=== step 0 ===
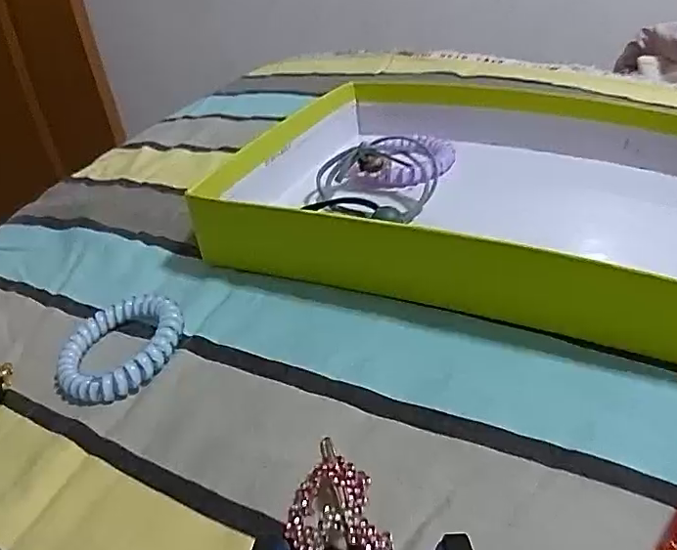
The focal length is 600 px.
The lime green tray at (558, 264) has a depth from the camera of 173 millimeters.
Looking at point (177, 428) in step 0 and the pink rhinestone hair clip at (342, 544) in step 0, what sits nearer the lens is the pink rhinestone hair clip at (342, 544) in step 0.
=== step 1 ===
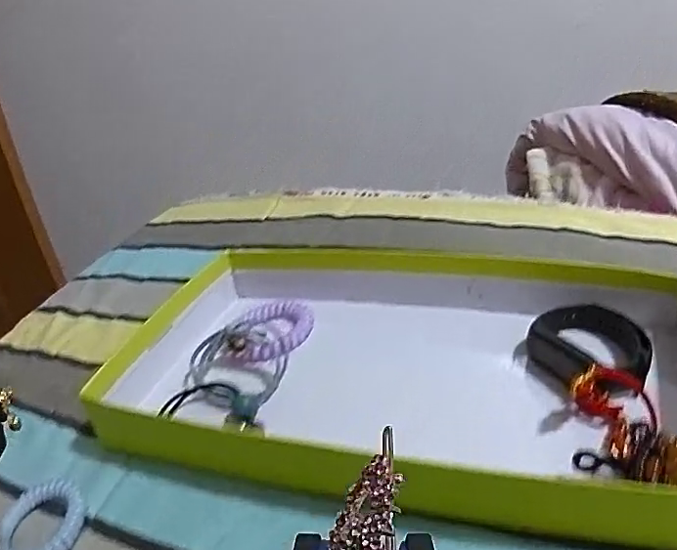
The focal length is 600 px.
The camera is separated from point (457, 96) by 1354 millimeters.
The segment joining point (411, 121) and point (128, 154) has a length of 660 millimeters.
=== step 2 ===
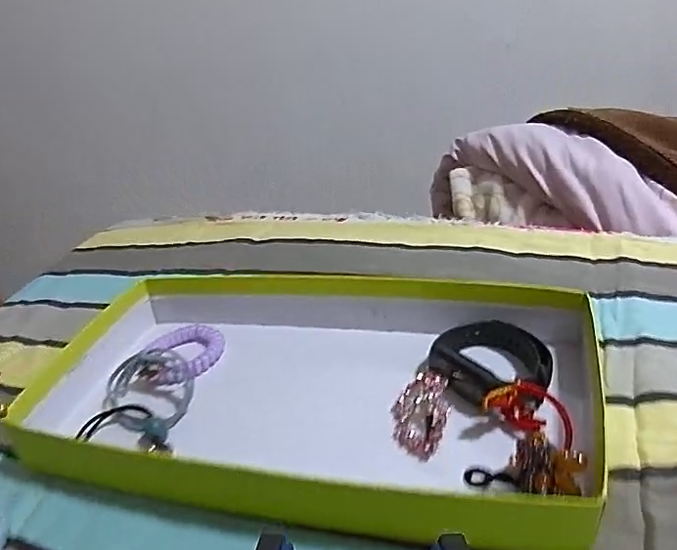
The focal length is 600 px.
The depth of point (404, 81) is 1366 millimeters.
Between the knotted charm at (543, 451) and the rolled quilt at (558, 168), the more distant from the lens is the rolled quilt.
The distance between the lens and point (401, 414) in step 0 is 174 millimeters.
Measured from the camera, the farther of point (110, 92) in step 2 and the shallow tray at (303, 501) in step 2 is point (110, 92) in step 2.
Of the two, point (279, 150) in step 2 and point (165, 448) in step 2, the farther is point (279, 150) in step 2.
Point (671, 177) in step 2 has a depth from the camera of 578 millimeters.
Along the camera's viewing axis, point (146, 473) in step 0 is 171 millimeters out.
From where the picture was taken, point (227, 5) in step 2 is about 1222 millimeters away.
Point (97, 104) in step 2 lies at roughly 1261 millimeters from the camera.
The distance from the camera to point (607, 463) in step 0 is 147 millimeters.
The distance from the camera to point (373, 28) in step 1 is 1270 millimeters.
